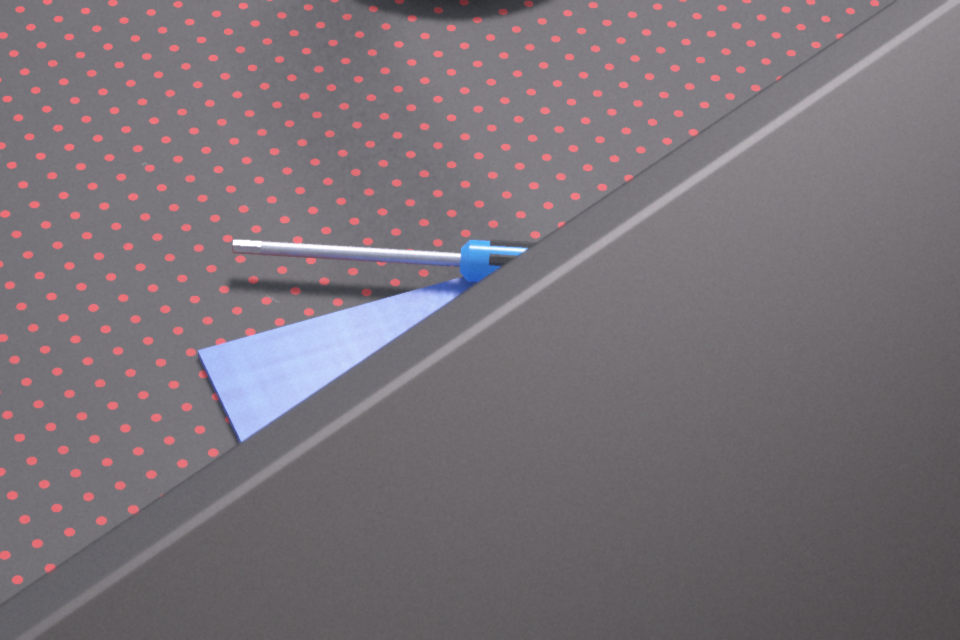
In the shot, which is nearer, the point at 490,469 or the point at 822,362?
the point at 490,469

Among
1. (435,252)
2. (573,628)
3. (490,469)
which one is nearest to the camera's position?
(490,469)

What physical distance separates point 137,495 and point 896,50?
0.518 m

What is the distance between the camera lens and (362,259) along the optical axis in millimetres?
1064

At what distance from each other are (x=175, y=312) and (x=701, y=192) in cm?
56.9

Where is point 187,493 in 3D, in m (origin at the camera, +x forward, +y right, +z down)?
(0.454, -0.043, 0.026)

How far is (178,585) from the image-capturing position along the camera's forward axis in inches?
17.99

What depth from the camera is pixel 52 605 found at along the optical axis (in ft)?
1.440

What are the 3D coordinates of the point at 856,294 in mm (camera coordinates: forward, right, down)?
(577, 71, -5)

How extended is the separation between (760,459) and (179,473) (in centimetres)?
44.8

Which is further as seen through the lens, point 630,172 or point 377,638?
point 630,172

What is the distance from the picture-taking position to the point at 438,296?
3.491ft

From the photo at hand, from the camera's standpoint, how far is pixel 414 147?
3.669 ft

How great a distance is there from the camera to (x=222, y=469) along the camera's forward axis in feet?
1.500

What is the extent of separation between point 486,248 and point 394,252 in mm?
32

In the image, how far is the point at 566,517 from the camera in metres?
0.541

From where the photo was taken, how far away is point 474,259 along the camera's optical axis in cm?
105.8

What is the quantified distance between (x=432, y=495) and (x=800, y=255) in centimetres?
9.2

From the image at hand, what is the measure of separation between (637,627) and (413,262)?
48.2cm

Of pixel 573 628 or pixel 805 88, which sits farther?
pixel 573 628

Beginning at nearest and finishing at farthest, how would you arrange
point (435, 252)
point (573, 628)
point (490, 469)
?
point (490, 469) < point (573, 628) < point (435, 252)

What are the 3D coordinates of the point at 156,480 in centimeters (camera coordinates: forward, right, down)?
(100.7, -10.7, 5.3)

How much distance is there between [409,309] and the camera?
3.476ft
